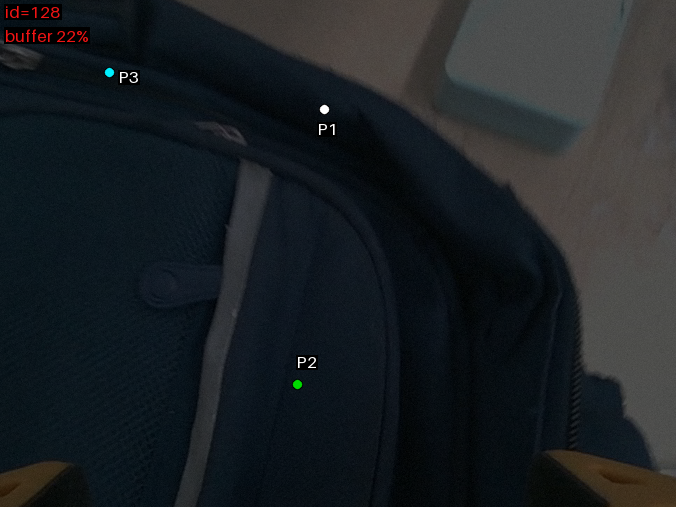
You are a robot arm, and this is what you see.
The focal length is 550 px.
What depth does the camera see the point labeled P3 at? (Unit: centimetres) Roughly 19.5 centimeters.
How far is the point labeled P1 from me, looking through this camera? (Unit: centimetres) Around 16.9 centimeters.
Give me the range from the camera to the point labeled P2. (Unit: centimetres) It's about 14.5 centimeters away.
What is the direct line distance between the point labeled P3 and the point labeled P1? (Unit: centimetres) Best guess: 8.5 centimeters.
